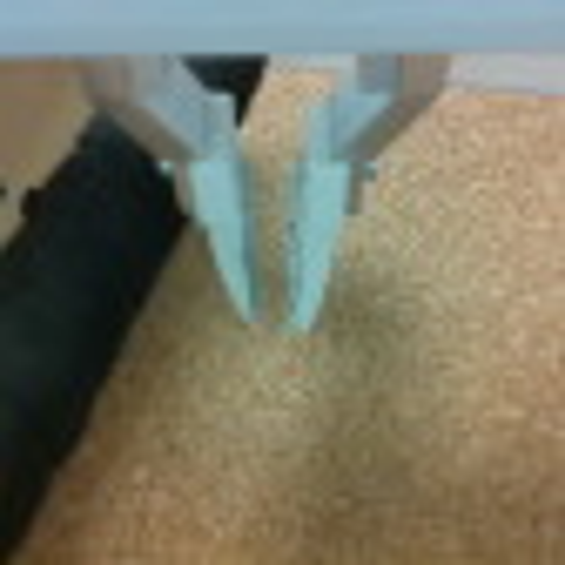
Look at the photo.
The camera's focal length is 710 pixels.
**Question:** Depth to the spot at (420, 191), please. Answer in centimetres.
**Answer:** 35.8 cm

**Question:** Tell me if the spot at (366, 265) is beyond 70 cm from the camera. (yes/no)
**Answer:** no

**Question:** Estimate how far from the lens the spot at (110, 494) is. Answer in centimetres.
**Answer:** 28.0 cm

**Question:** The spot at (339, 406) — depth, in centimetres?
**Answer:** 29.2 cm

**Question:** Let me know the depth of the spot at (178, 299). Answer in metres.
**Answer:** 0.333 m

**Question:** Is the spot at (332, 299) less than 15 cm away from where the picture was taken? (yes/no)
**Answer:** no

